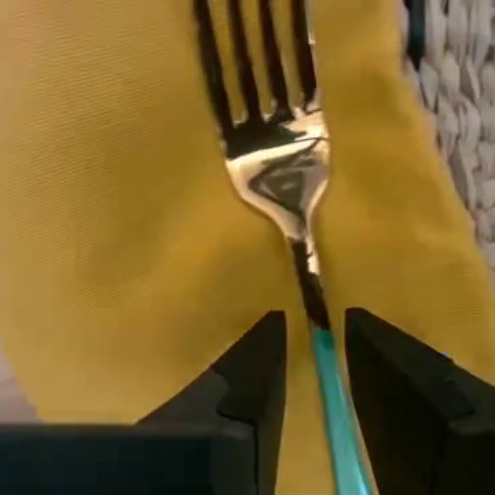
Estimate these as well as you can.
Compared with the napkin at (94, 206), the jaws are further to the right in the image.
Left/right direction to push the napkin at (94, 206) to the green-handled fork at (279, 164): right.
